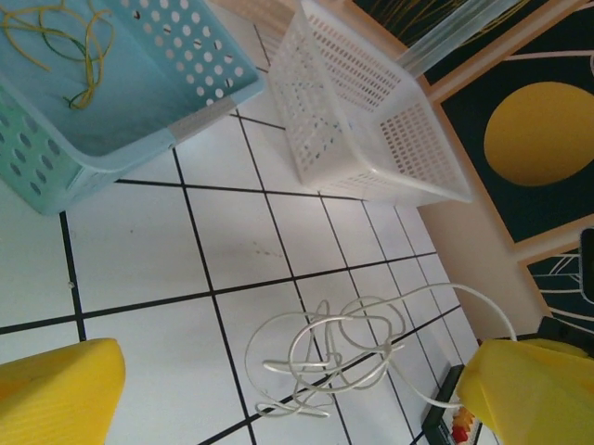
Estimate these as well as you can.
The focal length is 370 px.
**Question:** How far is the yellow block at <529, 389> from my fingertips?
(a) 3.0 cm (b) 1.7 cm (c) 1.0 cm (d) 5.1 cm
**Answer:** d

